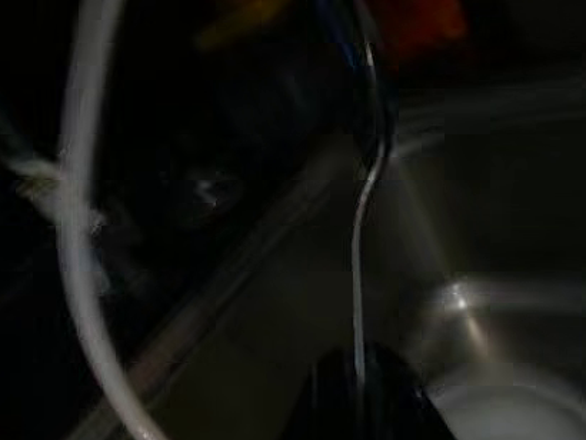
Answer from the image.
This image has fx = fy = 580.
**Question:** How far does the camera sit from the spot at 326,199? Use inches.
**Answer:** About 18.7 inches.

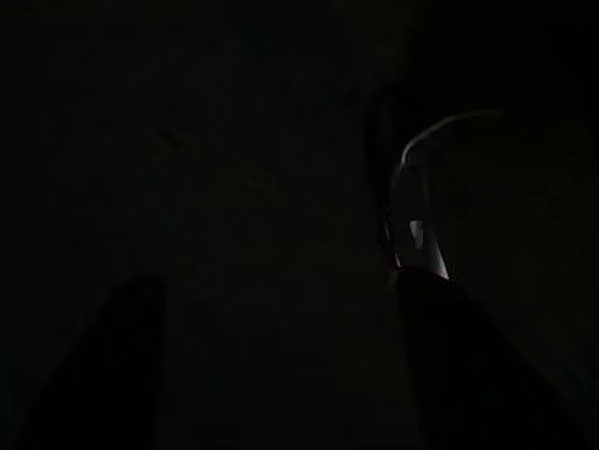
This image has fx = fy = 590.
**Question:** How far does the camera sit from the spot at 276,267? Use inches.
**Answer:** About 25.2 inches.

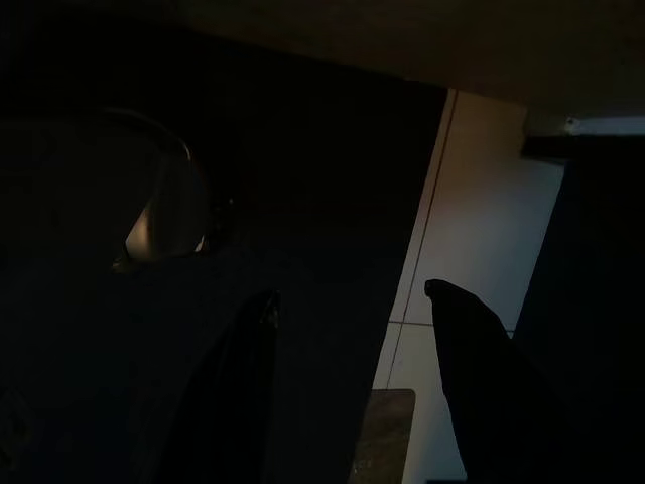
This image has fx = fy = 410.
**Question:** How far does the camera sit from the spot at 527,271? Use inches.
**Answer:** About 30.3 inches.

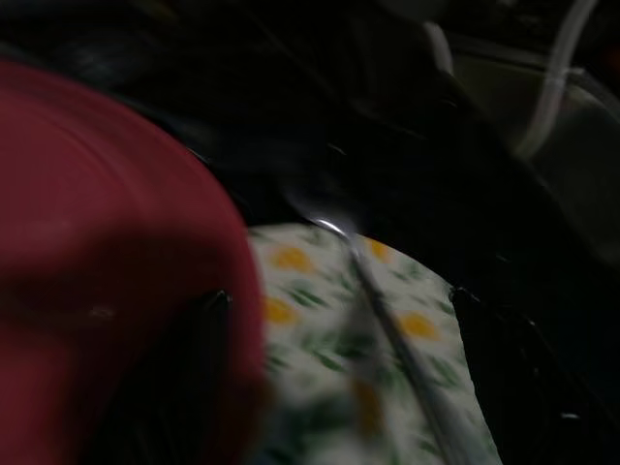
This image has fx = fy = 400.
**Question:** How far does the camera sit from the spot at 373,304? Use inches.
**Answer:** About 7.0 inches.

